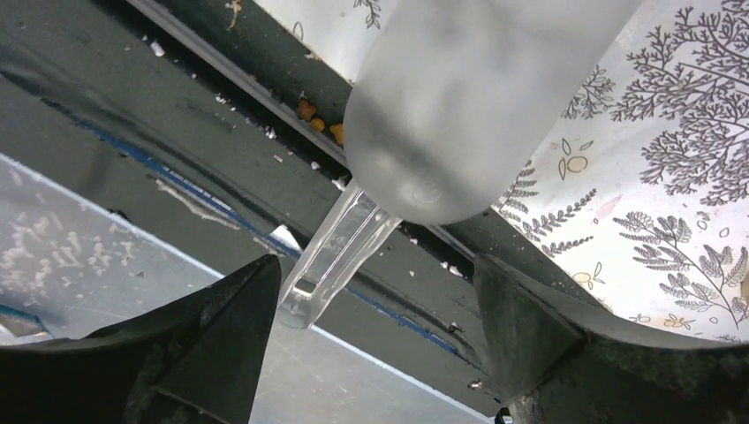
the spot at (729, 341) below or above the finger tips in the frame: Below.
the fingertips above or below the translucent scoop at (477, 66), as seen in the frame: Below.
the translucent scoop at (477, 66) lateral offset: Right: 3 cm.
